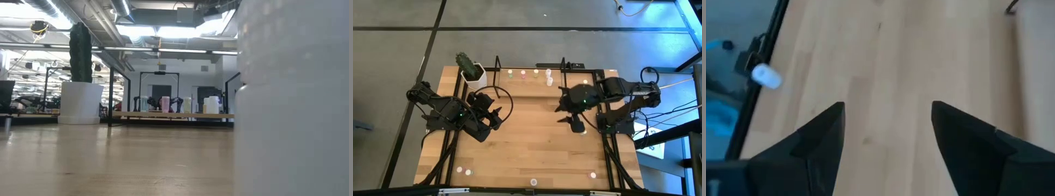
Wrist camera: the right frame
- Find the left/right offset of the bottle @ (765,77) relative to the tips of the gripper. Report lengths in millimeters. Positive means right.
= -214
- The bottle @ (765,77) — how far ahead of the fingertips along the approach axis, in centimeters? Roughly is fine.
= 29
